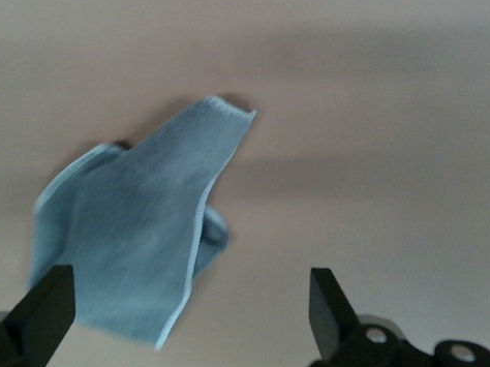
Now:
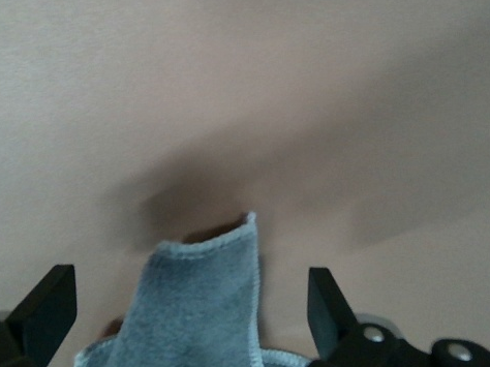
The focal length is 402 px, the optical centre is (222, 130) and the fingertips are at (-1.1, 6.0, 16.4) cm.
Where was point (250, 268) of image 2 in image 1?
[238, 141]
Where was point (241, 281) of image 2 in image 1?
[227, 146]
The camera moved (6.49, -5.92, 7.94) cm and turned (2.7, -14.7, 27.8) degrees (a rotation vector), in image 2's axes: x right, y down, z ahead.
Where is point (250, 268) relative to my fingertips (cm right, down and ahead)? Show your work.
Same point in image 1: (238, 141)
Lens distortion: small
Without the rotation = (238, 141) rotated by (-2.7, 14.7, -27.8) degrees = (349, 126)
Disparity in y = 126 - 268 = -142 px
Pixels from centre = 126 - 130 = -4 px
Depth = (focal length * move down - pixels from centre * move ahead) / disparity = (402 * (-5.92) - (-4) * 7.94) / (-142) = (-2379.84 - (-31.76)) / (-142) = -2348.08 / (-142) = 16.5 cm
Right of the camera = (x - centre x) * depth / focal length = (250 - 222) * 16.5 / 402 = 1.1 cm
Down from the camera = (y - centre y) * depth / focal length = (268 - 130) * 16.5 / 402 = 5.7 cm
From the fingertips = (right, down, depth) - fingertips = (1.1, 5.7, 16.5) - (-1.1, 6.0, 16.4) = (2.2, -0.3, 0.1) cm
Between the fingers? maybe
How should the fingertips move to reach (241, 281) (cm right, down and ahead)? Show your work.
Same point in image 1: (227, 146)
Lens distortion: small
Without the rotation = (227, 146) rotated by (-2.7, 14.7, -27.8) degrees = (341, 136)
Disparity in y = 136 - 281 = -145 px
Pixels from centre = 136 - 130 = 6 px
Depth = (focal length * move down - pixels from centre * move ahead) / disparity = (402 * (-5.92) - 6 * 7.94) / (-145) = (-2379.84 - 47.64) / (-145) = -2427.48 / (-145) = 16.7 cm
Right of the camera = (x - centre x) * depth / focal length = (241 - 222) * 16.7 / 402 = 0.8 cm
Down from the camera = (y - centre y) * depth / focal length = (281 - 130) * 16.7 / 402 = 6.3 cm
From the fingertips = (right, down, depth) - fingertips = (0.8, 6.3, 16.7) - (-1.1, 6.0, 16.4) = (1.9, 0.3, 0.3) cm
Between the fingers? yes
